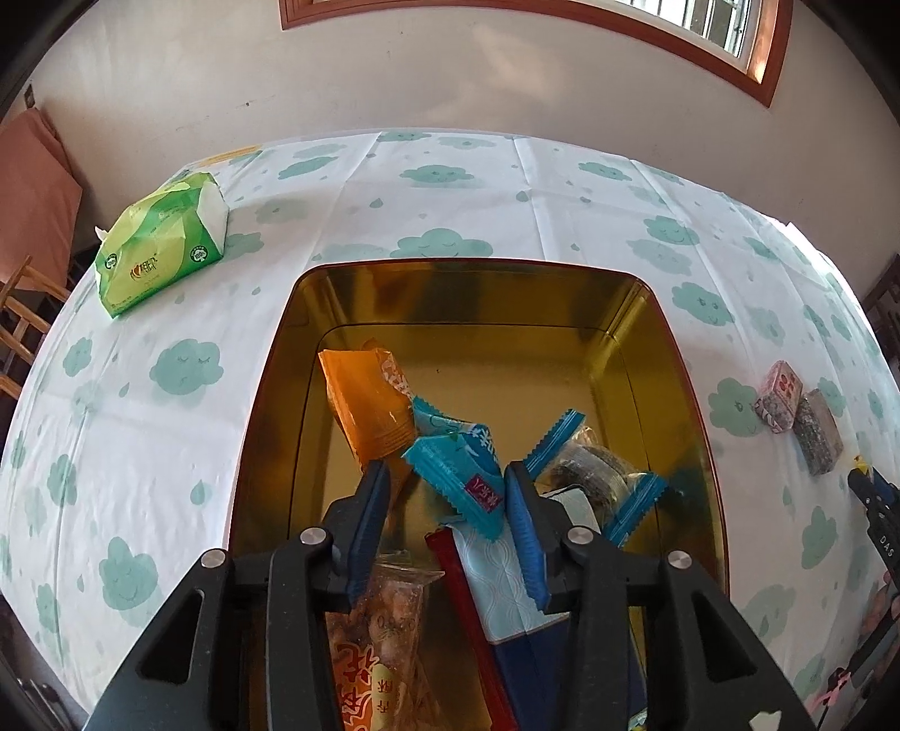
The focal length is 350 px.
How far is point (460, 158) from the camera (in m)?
0.310
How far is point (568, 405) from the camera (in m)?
0.172
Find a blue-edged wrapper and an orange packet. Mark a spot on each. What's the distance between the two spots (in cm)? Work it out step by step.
Blue-edged wrapper: pixel (597, 466), depth ≈ 13.1 cm
Orange packet: pixel (365, 402), depth ≈ 12.2 cm
Difference in the image plane ≈ 9.5 cm
Depth difference = 13.1 - 12.2 = 0.9 cm
Total distance = sqrt(difference in the image plane^2 + depth difference^2) = sqrt(9.5^2 + 0.9^2) = 9.5 cm
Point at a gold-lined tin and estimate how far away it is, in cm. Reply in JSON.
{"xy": [484, 292], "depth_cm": 16.9}
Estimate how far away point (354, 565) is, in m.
0.071
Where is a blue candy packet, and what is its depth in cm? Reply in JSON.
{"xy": [459, 474], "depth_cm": 11.4}
